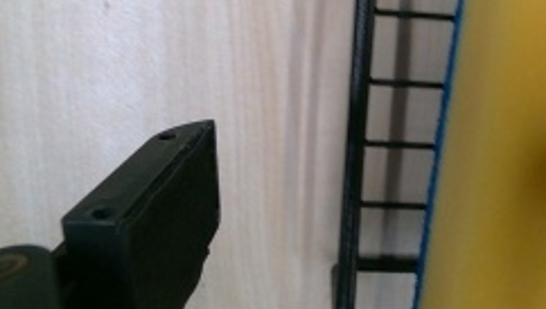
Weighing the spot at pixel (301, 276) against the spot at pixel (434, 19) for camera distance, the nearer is the spot at pixel (434, 19).
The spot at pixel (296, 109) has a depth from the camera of seventeen centimetres.
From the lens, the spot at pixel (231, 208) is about eighteen centimetres away.
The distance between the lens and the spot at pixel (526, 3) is nine centimetres.
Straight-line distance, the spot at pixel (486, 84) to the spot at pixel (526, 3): two centimetres.
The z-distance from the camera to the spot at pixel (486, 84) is ten centimetres.
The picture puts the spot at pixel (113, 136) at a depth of seventeen centimetres.
